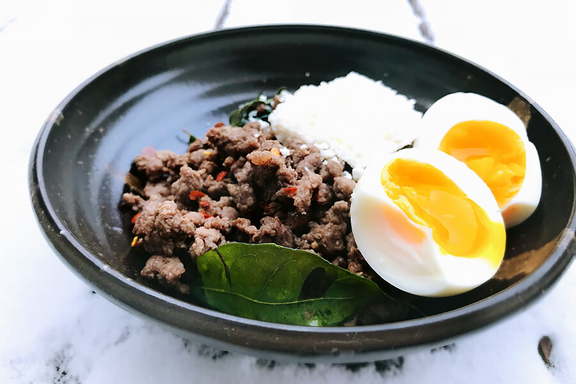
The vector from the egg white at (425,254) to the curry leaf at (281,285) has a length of 5 centimetres.
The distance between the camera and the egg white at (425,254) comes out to 18 centimetres.
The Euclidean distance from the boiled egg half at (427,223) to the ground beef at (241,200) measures 7 centimetres.
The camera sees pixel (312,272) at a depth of 19 centimetres.
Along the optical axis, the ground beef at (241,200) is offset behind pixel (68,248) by 4 centimetres.
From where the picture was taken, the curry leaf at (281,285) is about 19 centimetres away.
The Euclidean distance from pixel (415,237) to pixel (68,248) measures 11 centimetres.
